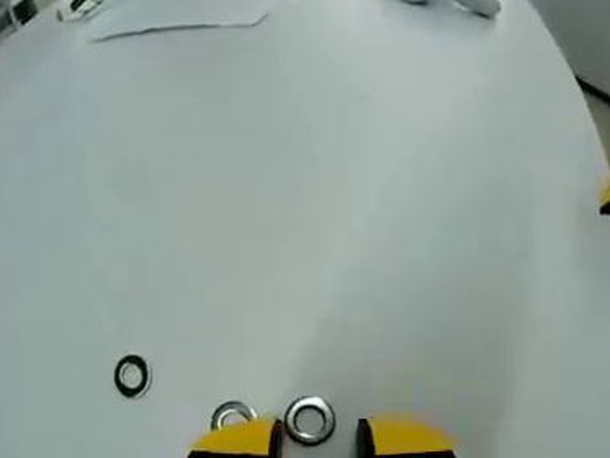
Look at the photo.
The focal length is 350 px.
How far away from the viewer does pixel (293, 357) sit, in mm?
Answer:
Roughly 132 mm.
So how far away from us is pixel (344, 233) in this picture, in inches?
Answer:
Roughly 6.4 in from the viewpoint.
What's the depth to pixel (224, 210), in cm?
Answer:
It's 17.3 cm away.
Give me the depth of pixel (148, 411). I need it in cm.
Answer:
Around 12.1 cm.
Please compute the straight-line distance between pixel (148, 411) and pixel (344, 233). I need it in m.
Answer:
approx 0.120 m
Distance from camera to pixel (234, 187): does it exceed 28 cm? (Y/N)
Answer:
N
